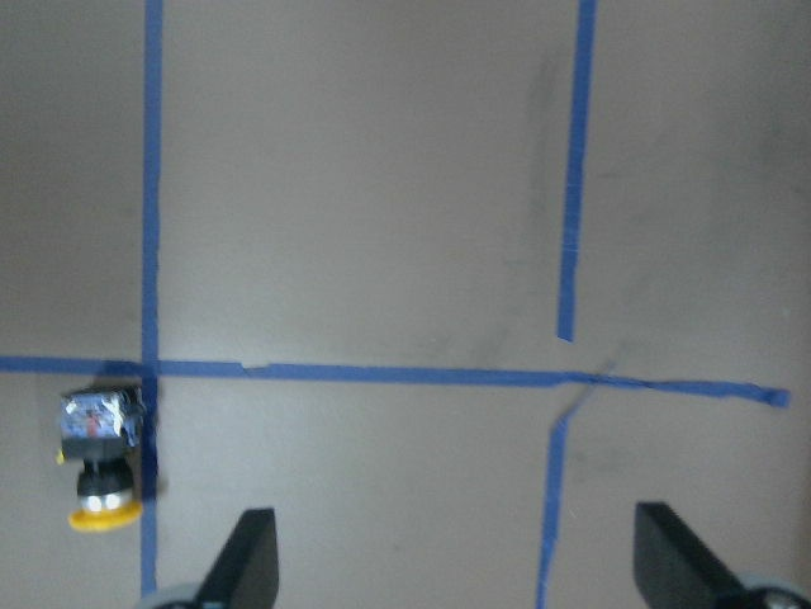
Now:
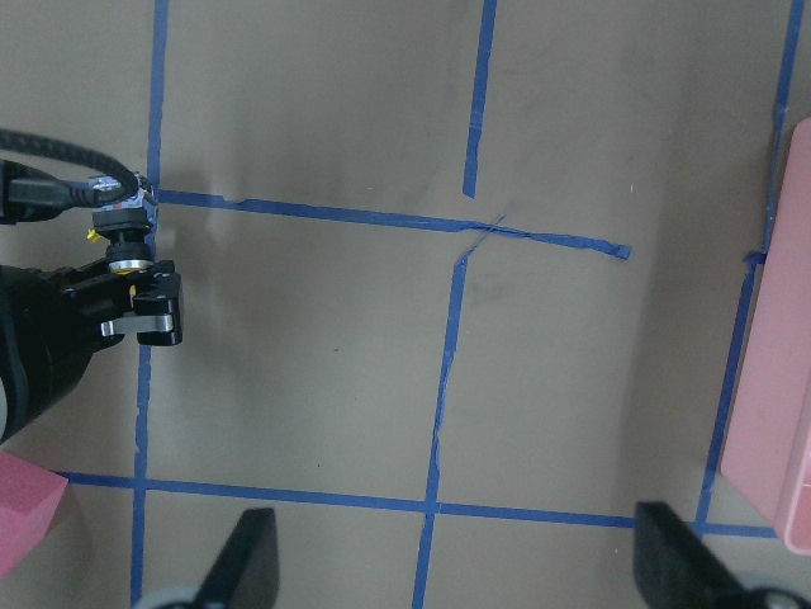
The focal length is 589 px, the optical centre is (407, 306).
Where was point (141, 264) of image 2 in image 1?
[130, 504]
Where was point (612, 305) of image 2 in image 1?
[766, 467]
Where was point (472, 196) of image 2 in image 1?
[569, 338]
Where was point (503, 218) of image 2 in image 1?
[614, 365]
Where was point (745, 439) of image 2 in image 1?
out of view
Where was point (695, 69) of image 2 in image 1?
out of view
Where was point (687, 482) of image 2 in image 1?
out of view
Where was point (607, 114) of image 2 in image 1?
[747, 220]
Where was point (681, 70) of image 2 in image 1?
out of view
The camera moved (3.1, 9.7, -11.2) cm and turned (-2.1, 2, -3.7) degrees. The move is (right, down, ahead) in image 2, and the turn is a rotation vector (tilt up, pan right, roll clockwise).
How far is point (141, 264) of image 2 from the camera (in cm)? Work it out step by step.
Match in image 1: (130, 504)
Lens distortion: small
With the camera's turn undone = (130, 504) rotated by (2.1, -2, 3.7) degrees = (96, 465)
Shift in y = 465 - 264 = 201 px
Pixels from centre = 465 - 306 = 159 px
Depth = (focal length * move down - pixels from centre * move ahead) / shift = (589 * 9.7 - 159 * (-11.2)) / 201 = (5713.3 - (-1780.8)) / 201 = 7494.1 / 201 = 37.3 cm
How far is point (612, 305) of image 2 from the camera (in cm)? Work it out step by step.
Match in image 1: (766, 467)
Lens distortion: small
With the camera's turn undone = (766, 467) rotated by (2.1, -2, 3.7) degrees = (725, 463)
Shift in y = 463 - 305 = 158 px
Pixels from centre = 463 - 306 = 157 px
Depth = (focal length * move down - pixels from centre * move ahead) / shift = (589 * 9.7 - 157 * (-11.2)) / 158 = (5713.3 - (-1758.4)) / 158 = 7471.7 / 158 = 47.3 cm
